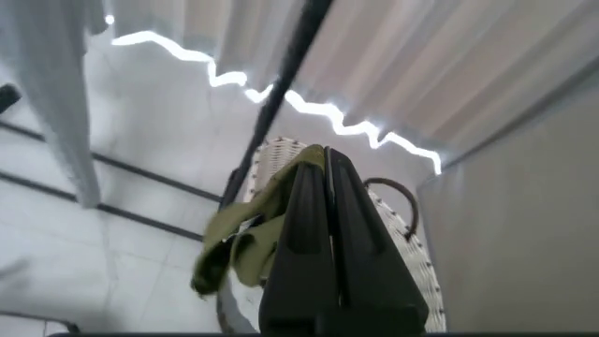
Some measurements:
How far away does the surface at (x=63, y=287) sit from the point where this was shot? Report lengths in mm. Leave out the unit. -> 688
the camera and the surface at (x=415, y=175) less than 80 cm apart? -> no
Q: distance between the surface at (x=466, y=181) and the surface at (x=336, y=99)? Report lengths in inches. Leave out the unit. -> 24.0
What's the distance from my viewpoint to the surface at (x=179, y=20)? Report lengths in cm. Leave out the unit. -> 110.6
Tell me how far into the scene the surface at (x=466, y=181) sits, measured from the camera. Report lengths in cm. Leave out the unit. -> 113.2
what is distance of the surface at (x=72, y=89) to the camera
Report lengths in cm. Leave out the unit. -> 44.7
